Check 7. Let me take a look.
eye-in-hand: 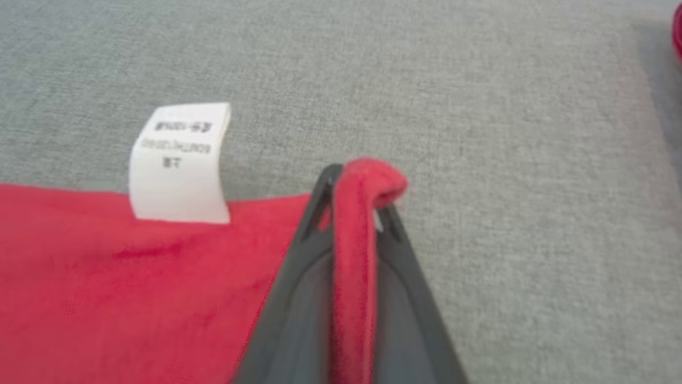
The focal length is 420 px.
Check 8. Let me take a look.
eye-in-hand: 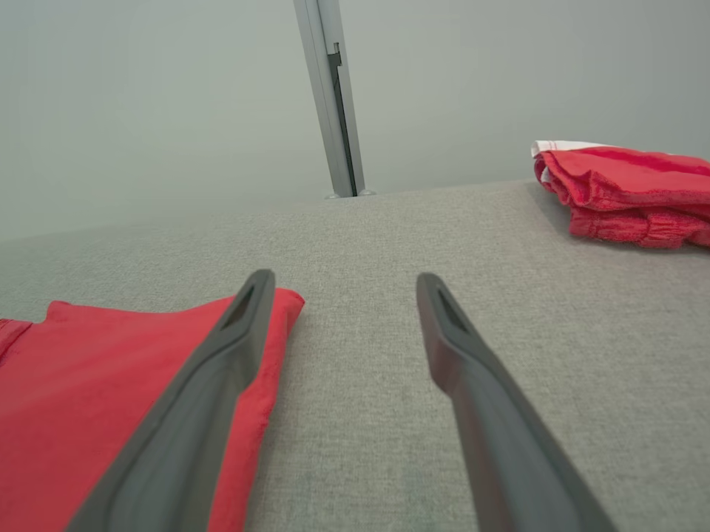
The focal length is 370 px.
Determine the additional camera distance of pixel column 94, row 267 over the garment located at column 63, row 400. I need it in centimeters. 19.1 centimeters
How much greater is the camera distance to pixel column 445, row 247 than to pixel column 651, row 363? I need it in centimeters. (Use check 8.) 11.0 centimeters
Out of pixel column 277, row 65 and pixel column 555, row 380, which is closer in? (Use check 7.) pixel column 555, row 380
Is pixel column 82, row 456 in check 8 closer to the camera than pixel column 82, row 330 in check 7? no
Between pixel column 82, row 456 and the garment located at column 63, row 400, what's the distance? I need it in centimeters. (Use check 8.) 3.4 centimeters
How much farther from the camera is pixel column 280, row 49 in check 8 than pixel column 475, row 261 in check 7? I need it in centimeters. 46.7 centimeters
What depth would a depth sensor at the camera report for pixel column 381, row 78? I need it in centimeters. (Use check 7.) 17.3 centimeters
